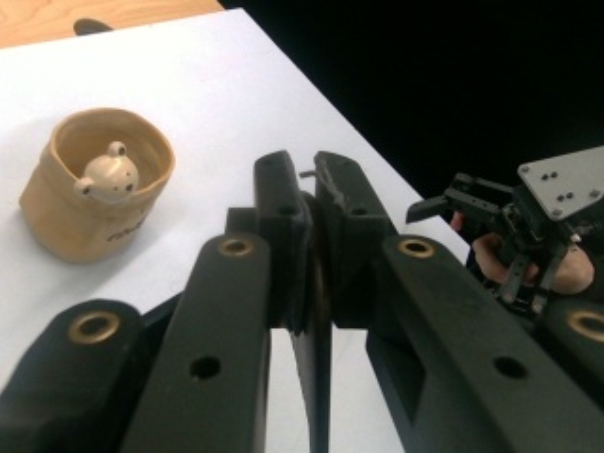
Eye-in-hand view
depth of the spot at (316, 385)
97 millimetres
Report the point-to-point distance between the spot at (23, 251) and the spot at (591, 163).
416 millimetres
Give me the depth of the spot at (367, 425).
354 millimetres
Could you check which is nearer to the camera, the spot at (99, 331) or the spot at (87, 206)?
The spot at (99, 331)
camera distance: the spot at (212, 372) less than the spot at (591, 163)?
Yes
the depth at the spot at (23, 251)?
257 millimetres
